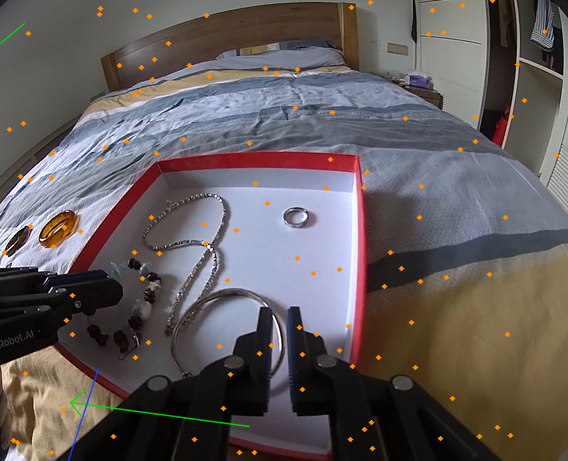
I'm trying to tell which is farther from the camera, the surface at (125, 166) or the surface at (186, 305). the surface at (125, 166)
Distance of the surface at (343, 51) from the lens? 1300 millimeters
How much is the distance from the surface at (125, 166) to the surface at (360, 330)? 440 millimeters
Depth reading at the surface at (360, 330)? 94 millimeters
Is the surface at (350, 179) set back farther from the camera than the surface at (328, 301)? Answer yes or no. yes
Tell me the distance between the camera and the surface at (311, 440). 87 millimeters
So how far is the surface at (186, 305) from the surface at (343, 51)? 1763 millimeters
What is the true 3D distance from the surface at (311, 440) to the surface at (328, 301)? 84 millimeters
